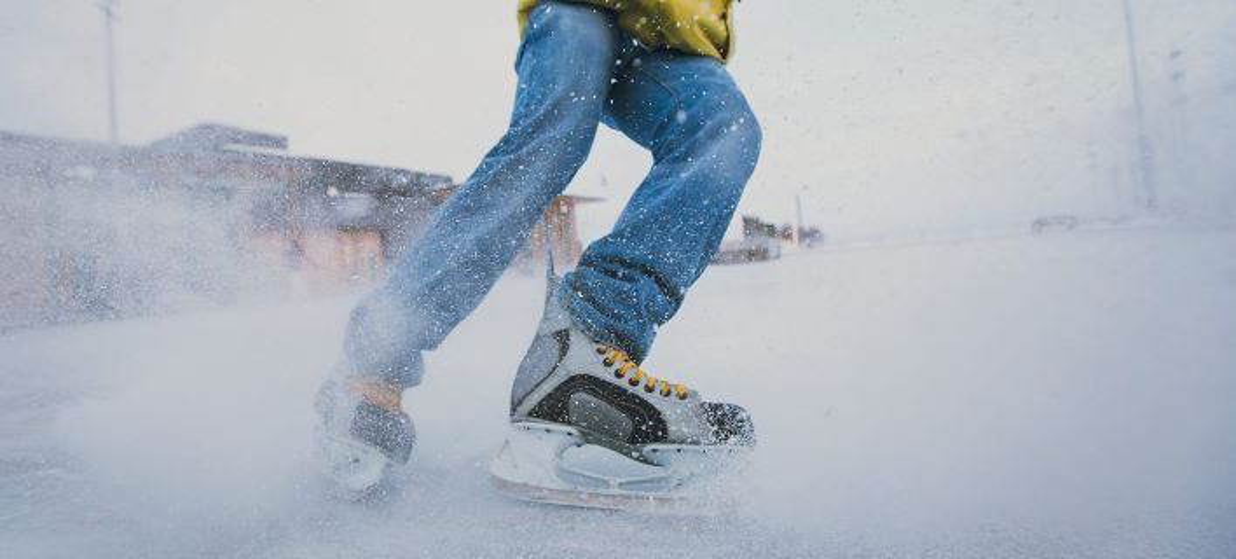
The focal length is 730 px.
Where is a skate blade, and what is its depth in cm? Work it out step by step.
Location: (613, 481)
Edges: (493, 462), (727, 491)
Size in the image = √((727 - 493)² + (491 - 462)²) = 236 px
Actual size ≈ 26.6 cm
Distance from the camera = focal length · actual size / size in the image = 730 · 26.6 / 236 = 82.3 cm
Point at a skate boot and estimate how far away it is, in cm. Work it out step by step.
Location: (613, 430)
Edges: (512, 402), (739, 465)
Size in the image = √((739 - 512)² + (465 - 402)²) = 236 px
Actual size ≈ 27.5 cm
Distance from the camera = focal length · actual size / size in the image = 730 · 27.5 / 236 = 85.1 cm
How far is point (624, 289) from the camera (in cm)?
91.3
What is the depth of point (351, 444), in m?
0.850
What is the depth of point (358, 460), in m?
0.843
